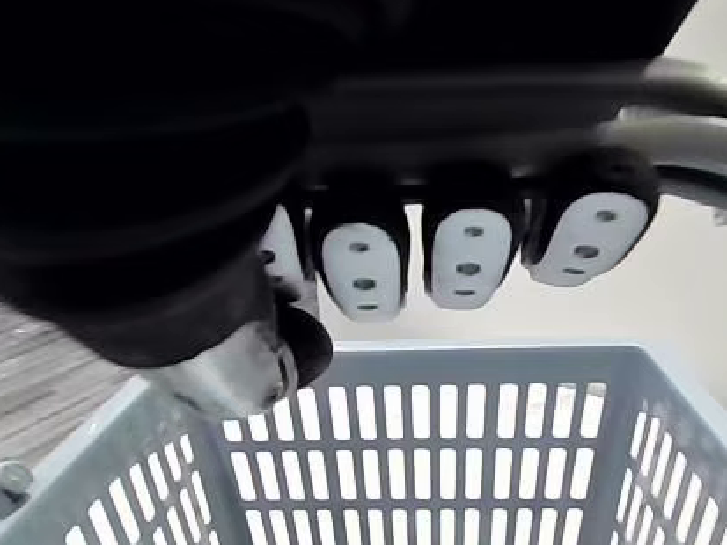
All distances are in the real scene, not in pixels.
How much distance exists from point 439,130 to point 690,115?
0.126ft

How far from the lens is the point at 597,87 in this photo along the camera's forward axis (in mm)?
77

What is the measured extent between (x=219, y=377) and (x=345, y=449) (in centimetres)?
23.1

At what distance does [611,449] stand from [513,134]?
241mm

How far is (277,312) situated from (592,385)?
0.715 feet

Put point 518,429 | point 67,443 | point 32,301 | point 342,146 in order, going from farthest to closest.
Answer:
1. point 518,429
2. point 67,443
3. point 342,146
4. point 32,301

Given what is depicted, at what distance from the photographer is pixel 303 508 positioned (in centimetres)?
31.1

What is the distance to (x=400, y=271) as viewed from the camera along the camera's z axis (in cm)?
10.4

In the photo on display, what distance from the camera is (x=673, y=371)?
0.732 feet

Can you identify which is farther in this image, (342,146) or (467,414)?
(467,414)

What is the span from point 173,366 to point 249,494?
266 mm

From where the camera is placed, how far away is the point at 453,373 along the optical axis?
0.900 feet

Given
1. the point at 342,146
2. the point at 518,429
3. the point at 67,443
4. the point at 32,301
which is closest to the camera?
the point at 32,301

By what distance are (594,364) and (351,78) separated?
0.231m

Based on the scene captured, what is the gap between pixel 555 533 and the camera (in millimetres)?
294

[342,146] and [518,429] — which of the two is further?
[518,429]

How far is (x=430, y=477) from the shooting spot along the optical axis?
29.6cm

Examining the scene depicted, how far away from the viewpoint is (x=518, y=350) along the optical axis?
0.876 feet

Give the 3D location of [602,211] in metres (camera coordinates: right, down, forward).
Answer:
(0.040, -0.010, 0.089)

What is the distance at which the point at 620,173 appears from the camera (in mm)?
84

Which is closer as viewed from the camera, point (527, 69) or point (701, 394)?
point (527, 69)

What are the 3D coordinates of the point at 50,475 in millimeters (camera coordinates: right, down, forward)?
(-112, 73, 185)

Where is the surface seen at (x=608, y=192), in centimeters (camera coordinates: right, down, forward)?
(3.8, -1.2, 8.4)
